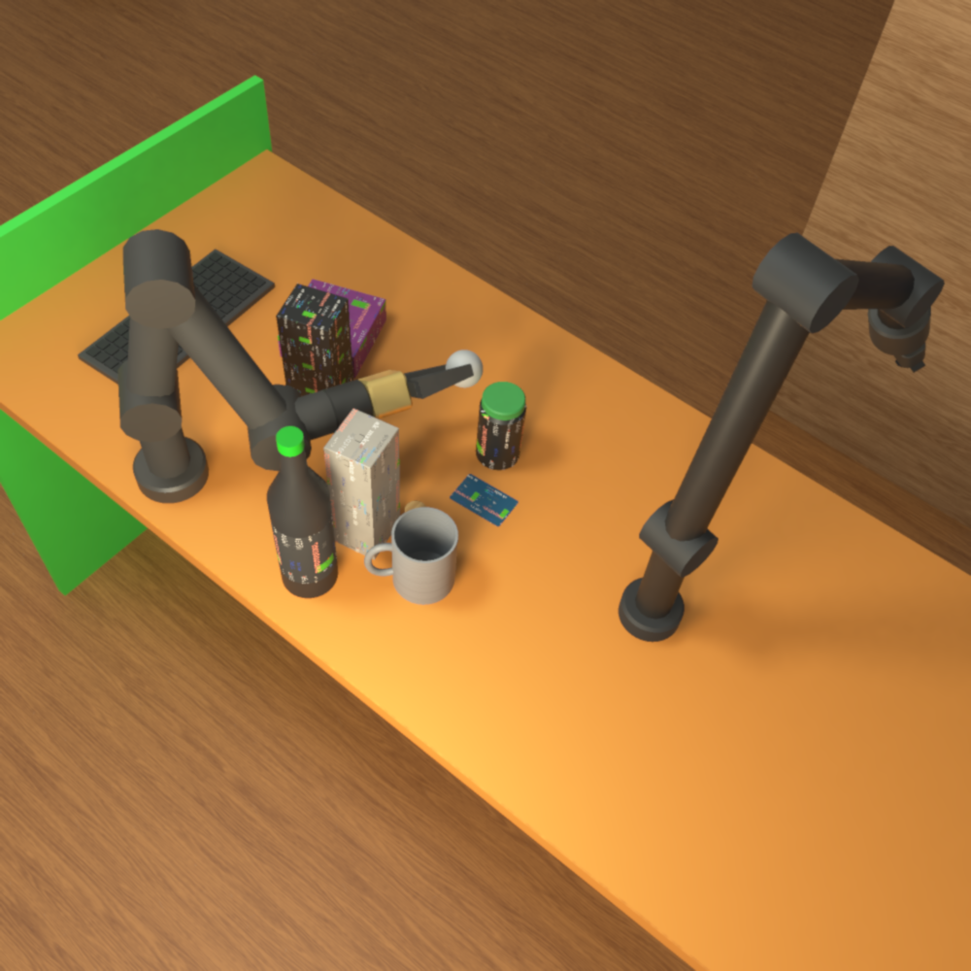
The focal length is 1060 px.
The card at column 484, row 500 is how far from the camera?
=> ~1.52 m
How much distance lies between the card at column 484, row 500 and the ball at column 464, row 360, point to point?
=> ~0.21 m
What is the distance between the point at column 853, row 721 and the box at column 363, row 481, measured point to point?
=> ~0.69 m
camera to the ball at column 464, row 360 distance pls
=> ~1.44 m
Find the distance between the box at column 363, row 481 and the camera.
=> ~1.30 m
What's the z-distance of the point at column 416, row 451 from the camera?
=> ~1.56 m
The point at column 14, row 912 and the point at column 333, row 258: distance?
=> ~1.26 m
